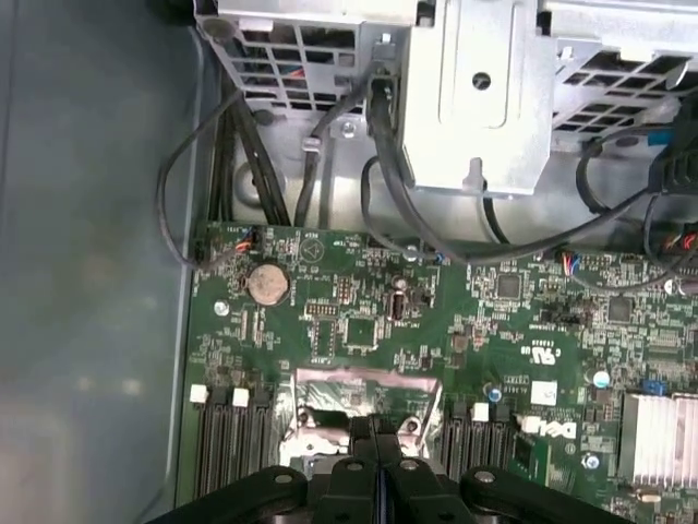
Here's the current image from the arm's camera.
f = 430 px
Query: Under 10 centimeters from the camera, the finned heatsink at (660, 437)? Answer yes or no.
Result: No.
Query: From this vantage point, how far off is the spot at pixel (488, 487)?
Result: 10.2 centimeters.
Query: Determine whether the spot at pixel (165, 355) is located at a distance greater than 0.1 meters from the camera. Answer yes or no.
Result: Yes.
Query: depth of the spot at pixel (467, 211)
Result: 23.5 centimeters.
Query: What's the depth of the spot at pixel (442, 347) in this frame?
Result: 22.1 centimeters.
